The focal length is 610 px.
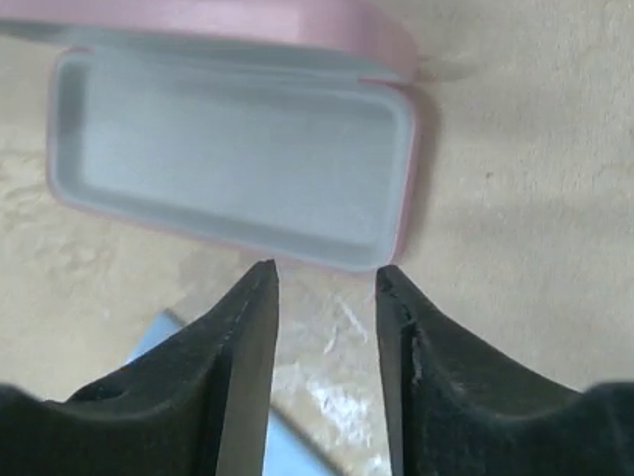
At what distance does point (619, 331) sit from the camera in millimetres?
200

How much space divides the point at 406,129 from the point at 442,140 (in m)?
0.014

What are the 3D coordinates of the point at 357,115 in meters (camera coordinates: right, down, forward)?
(0.015, -0.045, 0.224)

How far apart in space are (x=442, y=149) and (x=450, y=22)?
0.044 meters

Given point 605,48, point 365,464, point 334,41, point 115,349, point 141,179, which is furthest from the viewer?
point 115,349

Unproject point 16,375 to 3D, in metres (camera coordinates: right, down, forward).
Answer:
(-0.156, 0.071, 0.318)

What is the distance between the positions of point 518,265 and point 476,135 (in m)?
0.047

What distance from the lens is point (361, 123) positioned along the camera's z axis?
0.223m

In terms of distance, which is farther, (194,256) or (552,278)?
(194,256)

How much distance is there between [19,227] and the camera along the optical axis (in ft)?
0.990

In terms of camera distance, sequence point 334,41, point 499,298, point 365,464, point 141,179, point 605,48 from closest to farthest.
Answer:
point 334,41, point 605,48, point 499,298, point 365,464, point 141,179

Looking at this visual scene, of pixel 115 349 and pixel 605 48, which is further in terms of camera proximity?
pixel 115 349

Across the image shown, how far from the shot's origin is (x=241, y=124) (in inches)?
9.57

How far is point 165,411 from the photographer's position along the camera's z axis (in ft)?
0.210

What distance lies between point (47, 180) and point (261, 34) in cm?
18.7

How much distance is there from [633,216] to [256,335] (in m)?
0.142

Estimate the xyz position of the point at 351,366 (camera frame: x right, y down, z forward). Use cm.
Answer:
(1.3, 5.0, 24.1)

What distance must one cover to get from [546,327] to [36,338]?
24.2cm

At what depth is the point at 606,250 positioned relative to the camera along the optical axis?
0.647 feet

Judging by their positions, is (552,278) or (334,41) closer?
(334,41)

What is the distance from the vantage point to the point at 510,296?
21.2cm

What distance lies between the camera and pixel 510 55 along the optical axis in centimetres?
20.0

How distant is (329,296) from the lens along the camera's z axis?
24.0 centimetres
